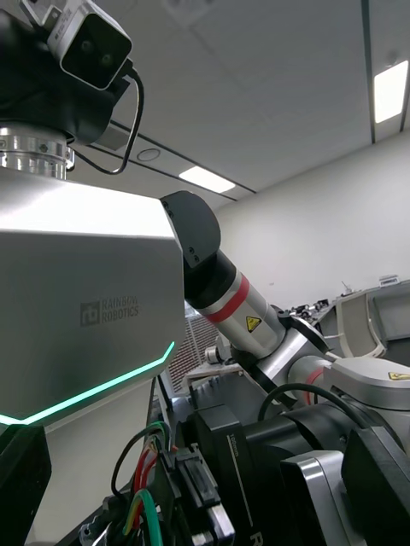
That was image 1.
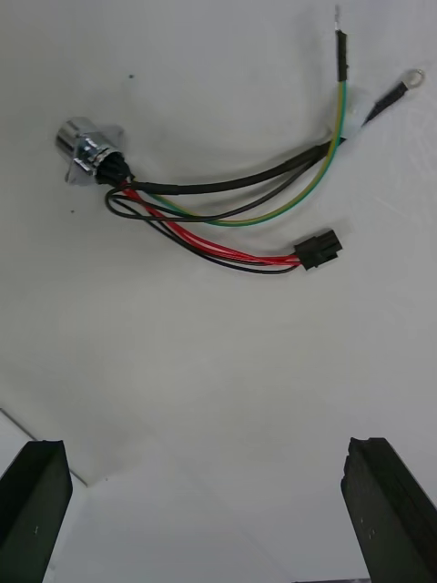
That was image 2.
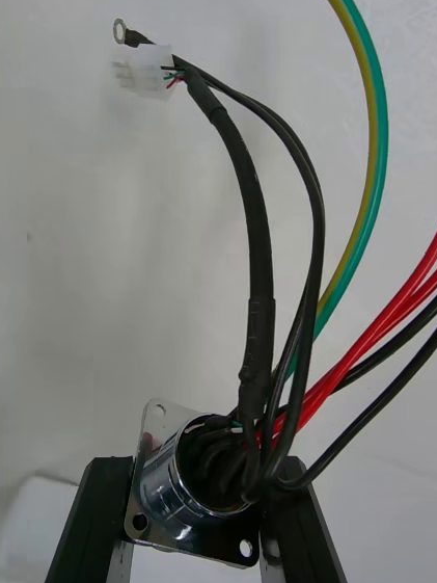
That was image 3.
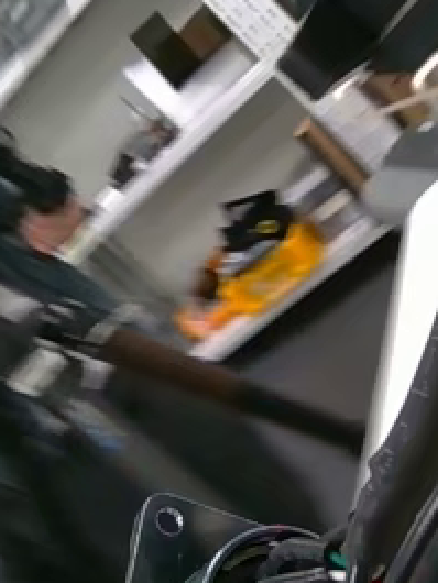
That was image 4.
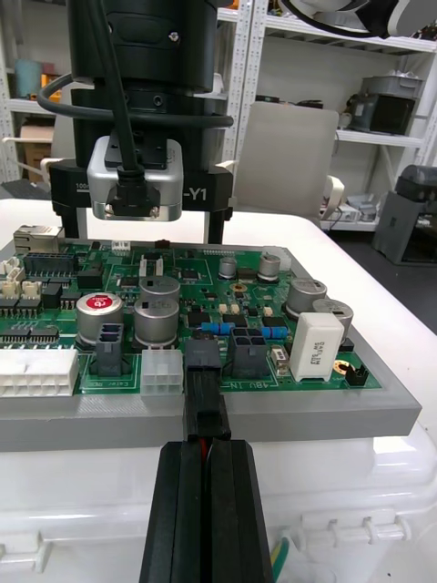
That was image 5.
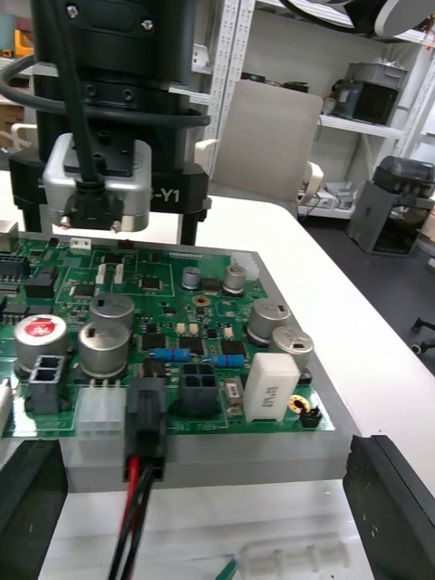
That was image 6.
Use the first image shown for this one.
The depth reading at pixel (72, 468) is 0.2 m.
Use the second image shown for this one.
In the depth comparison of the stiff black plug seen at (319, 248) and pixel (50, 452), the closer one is pixel (50, 452).
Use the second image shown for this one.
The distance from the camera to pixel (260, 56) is 0.2 m.
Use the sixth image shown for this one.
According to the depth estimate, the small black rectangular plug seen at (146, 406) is 0.1 m from the camera.
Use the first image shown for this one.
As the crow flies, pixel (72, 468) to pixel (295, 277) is 5.6 m.
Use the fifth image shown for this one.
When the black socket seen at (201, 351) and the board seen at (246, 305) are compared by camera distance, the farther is the board.
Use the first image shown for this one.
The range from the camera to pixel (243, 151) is 4.0 m.
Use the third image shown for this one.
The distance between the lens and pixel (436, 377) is 0.3 m.
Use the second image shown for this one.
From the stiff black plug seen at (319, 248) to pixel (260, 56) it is 0.1 m.
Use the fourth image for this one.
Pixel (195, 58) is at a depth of 2.6 m.
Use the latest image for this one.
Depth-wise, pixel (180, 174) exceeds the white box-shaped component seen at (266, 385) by 0.1 m.
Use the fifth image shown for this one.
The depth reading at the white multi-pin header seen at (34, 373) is 0.1 m.
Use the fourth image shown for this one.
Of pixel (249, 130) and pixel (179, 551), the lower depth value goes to pixel (179, 551).
